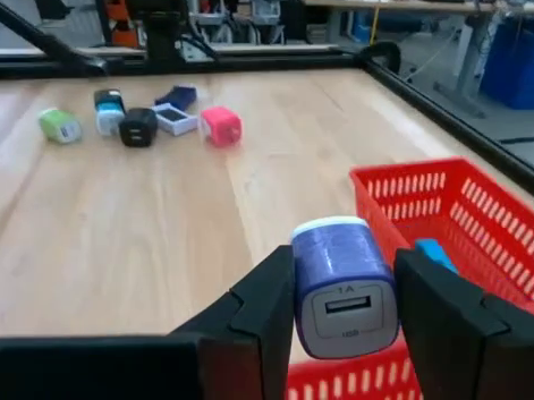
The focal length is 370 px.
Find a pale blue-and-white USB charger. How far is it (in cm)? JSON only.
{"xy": [338, 280], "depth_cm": 9.4}
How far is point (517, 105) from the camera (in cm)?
301.8
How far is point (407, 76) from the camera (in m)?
3.343
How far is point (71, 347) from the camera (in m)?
0.035
